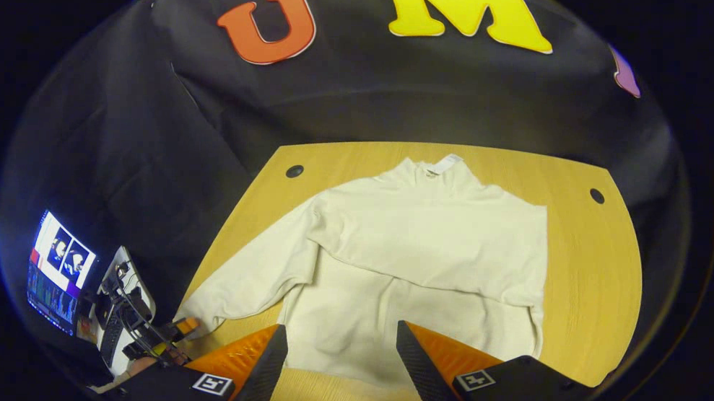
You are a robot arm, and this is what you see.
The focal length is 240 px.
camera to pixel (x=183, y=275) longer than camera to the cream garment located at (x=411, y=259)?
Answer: Yes.
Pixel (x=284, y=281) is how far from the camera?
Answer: 37.9cm.
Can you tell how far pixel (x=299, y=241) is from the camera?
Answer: 45.9cm.
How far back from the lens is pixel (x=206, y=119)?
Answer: 70.6cm.
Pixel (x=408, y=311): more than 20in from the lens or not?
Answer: No.
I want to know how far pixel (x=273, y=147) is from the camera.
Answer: 82.9cm.
